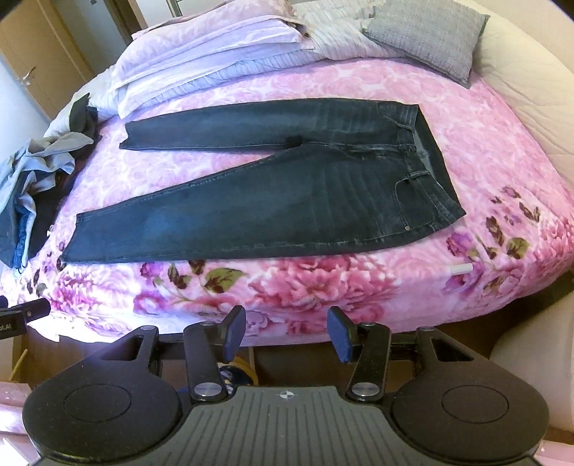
Input: How far from the camera would you say the floral blanket at (323,286) is? A rough figure will do.
Output: ~0.45 m.
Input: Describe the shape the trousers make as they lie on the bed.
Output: A sideways V
Input: For this image, determine the depth of the dark pants at (287,193). A rough figure will do.
Output: ~0.53 m.
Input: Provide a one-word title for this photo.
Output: Laundry
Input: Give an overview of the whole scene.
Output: A pair of dark trousers is spread out on a bed with a pink floral cover, with pillows and folded bedding towards the back. More clothes are heaped at the left side. Two black gripper fingers reach in from the bottom of the view.
